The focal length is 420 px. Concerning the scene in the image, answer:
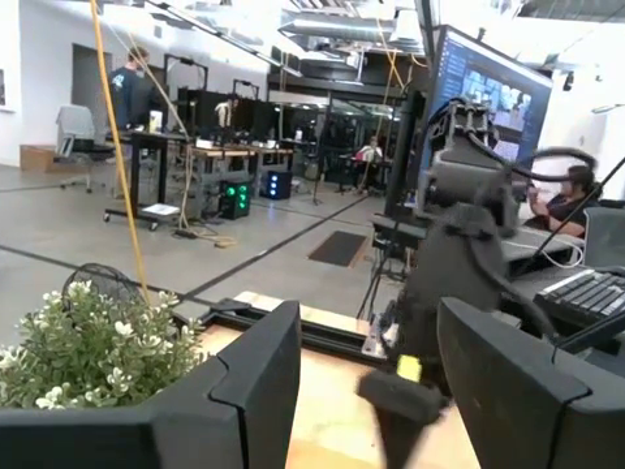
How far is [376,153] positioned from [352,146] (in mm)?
391

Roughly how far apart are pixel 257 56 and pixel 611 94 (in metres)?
4.69

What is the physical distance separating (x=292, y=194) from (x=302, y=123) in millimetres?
1159

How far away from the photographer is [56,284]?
2871 mm

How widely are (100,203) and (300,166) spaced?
9.070ft

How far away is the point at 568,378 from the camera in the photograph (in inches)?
2.43

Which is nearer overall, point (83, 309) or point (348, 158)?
point (83, 309)

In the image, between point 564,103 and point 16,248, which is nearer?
point 16,248

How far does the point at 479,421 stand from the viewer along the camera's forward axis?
3.21 inches

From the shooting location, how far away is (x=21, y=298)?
2602mm

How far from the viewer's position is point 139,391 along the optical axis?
0.31m

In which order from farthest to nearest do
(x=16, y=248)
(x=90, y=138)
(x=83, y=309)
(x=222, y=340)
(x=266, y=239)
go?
(x=90, y=138) > (x=266, y=239) > (x=16, y=248) > (x=222, y=340) > (x=83, y=309)

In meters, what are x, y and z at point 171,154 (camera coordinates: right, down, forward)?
(-1.567, -0.892, 4.744)

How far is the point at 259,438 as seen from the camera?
0.219ft

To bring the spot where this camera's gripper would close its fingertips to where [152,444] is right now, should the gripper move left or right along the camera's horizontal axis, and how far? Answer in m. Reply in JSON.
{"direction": "left", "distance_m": 0.028}

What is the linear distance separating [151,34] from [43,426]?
6.76m

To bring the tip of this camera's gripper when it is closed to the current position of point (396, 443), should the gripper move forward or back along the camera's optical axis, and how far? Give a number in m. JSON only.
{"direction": "forward", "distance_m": 0.224}

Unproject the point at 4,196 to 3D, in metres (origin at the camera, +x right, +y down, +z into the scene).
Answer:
(-3.486, -0.436, 4.859)

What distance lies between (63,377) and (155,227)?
4423 mm

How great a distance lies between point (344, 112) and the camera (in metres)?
6.08

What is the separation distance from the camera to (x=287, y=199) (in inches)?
259.72

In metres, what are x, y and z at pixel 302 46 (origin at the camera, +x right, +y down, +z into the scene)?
(-0.136, -2.700, 6.053)

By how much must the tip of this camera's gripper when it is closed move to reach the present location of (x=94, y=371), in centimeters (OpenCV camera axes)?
(-16.9, 7.8, 19.4)

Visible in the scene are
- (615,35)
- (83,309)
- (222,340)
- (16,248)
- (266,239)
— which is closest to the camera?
(83,309)

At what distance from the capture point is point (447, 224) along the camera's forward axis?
29.4cm

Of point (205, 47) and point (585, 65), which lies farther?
point (205, 47)

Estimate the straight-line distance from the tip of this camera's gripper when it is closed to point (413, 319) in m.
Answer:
0.25
